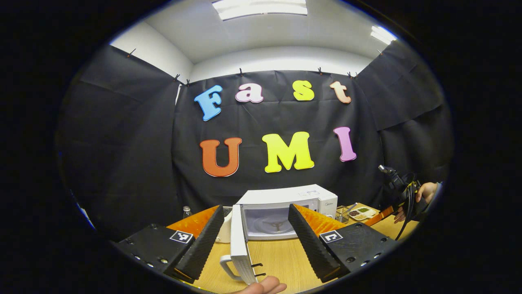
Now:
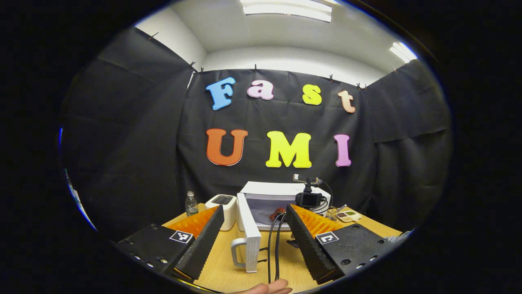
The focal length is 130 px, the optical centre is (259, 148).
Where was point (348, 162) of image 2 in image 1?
[353, 155]
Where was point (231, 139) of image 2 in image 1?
[225, 149]
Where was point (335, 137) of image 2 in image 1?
[335, 131]
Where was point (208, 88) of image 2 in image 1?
[196, 99]
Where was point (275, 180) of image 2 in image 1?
[277, 186]
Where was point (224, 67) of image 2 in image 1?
[210, 75]
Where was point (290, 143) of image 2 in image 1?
[288, 144]
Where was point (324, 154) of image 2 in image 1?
[326, 150]
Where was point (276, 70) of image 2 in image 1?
[262, 71]
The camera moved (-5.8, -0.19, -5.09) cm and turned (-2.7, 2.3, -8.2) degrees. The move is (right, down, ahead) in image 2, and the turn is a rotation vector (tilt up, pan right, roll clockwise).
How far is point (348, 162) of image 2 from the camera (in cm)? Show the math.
Match in image 1: (353, 155)
Lens distortion: too large to triangulate
Depth ≈ 84.6 cm
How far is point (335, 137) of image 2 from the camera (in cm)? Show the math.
Match in image 1: (335, 131)
Lens distortion: too large to triangulate
Depth ≈ 89.0 cm
